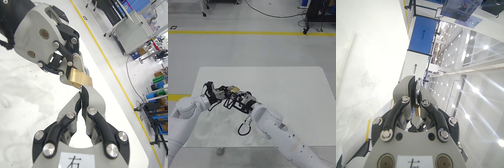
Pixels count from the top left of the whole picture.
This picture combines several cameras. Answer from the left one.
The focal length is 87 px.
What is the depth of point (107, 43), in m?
2.571
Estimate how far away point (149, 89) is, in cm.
350.9
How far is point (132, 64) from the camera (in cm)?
318.2
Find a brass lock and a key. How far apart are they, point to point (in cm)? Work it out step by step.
Brass lock: at (80, 79), depth ~ 14.4 cm
Key: at (79, 86), depth ~ 14.8 cm
Gap across the image ~ 1.2 cm
Depth gap = 14.8 - 14.4 = 0.4 cm
Straight-line distance = sqrt(gap across the image**2 + depth gap**2) = sqrt(1.2**2 + 0.4**2) = 1.3 cm
